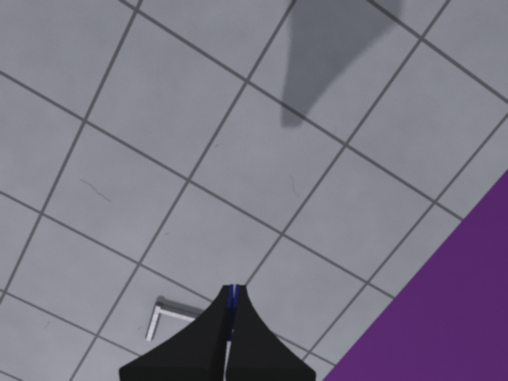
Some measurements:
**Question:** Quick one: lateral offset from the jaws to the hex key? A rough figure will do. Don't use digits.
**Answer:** Left by four centimetres

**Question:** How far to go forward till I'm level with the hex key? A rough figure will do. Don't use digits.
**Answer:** Six centimetres

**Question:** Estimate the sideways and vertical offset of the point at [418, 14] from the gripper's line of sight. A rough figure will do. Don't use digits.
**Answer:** Right by eight centimetres, up by eleven centimetres

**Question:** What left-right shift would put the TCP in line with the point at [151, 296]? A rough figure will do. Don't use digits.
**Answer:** Left by six centimetres

